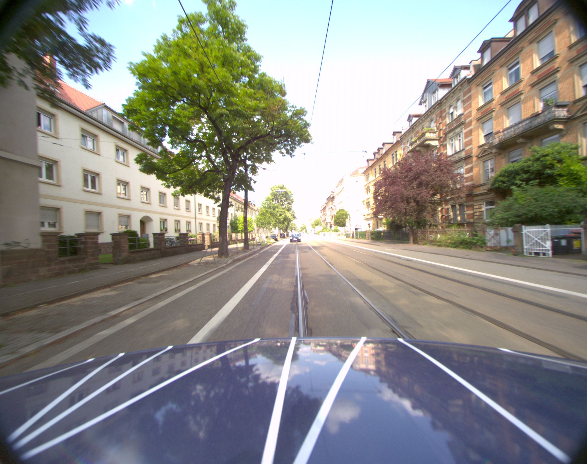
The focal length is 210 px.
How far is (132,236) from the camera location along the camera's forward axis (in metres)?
13.5

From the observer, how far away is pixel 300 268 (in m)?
9.56

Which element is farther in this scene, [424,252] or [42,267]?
[424,252]

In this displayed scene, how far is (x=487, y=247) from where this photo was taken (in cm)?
1216

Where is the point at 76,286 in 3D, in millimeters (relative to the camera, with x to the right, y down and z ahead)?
(-7260, 1724, 6852)

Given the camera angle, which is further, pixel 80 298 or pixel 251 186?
pixel 251 186

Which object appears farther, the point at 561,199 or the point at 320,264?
the point at 561,199

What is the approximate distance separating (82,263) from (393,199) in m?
21.1

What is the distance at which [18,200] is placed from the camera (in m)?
6.69

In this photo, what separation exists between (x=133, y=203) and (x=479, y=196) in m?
32.0

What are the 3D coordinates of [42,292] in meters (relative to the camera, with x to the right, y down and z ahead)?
(-7.49, 1.73, 6.13)

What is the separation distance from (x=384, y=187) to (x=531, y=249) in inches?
484

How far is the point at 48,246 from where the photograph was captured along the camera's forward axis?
293 inches

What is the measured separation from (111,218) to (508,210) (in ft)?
93.5

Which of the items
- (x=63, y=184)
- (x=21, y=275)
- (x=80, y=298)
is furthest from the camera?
(x=63, y=184)

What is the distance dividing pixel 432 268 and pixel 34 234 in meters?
14.7

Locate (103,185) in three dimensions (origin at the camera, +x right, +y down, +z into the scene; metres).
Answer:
(-14.94, -3.78, 16.11)

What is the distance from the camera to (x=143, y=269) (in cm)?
994

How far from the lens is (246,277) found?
8.12m

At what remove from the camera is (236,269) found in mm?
10326

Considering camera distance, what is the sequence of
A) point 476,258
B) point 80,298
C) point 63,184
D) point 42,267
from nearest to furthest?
point 80,298
point 42,267
point 476,258
point 63,184

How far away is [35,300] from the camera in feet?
17.9

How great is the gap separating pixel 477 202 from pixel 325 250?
50.0 ft
